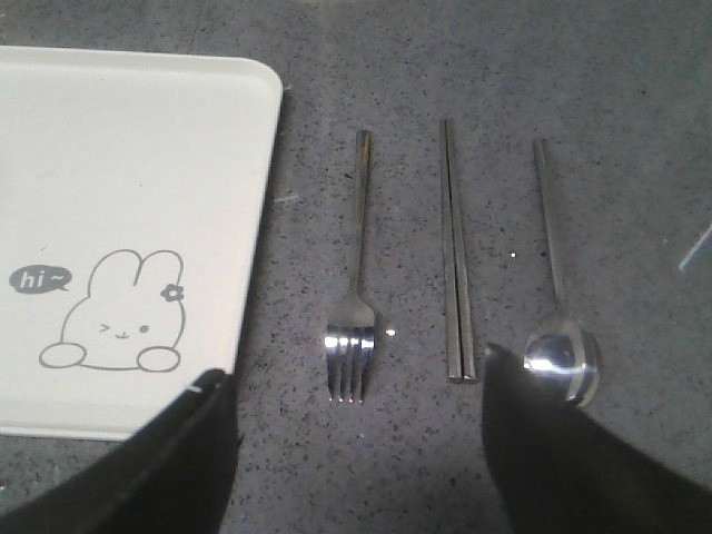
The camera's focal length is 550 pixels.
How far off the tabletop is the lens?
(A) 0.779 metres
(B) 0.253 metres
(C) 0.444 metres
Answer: B
